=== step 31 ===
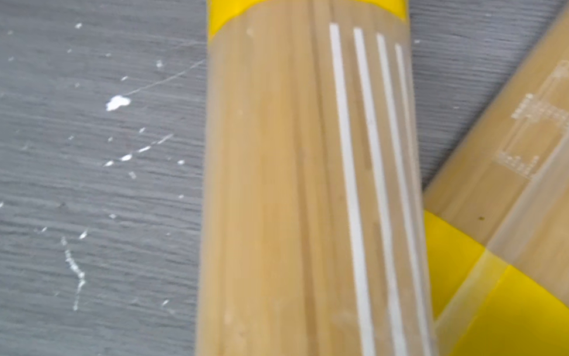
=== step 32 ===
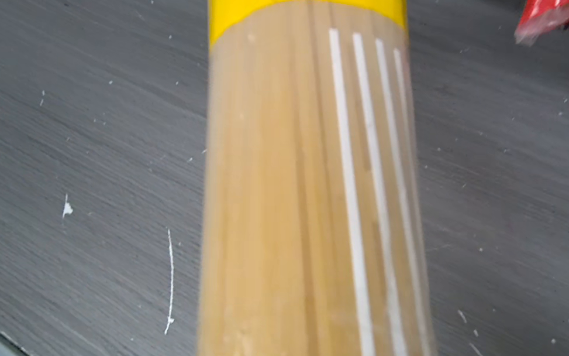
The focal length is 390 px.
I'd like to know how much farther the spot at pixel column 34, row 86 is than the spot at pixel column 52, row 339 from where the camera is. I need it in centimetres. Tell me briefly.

by 12.4 centimeters

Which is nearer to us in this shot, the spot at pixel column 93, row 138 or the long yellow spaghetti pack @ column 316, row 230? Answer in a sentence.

The long yellow spaghetti pack @ column 316, row 230 is the nearer one.

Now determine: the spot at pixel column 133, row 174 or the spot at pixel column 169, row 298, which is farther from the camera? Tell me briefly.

Looks like the spot at pixel column 133, row 174.

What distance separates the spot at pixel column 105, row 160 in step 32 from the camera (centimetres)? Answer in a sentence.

Its depth is about 38.1 centimeters.

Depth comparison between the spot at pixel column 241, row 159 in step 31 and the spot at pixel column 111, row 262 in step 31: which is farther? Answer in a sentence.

It would be the spot at pixel column 111, row 262 in step 31.

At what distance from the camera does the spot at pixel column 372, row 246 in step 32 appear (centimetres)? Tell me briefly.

About 7.1 centimeters.

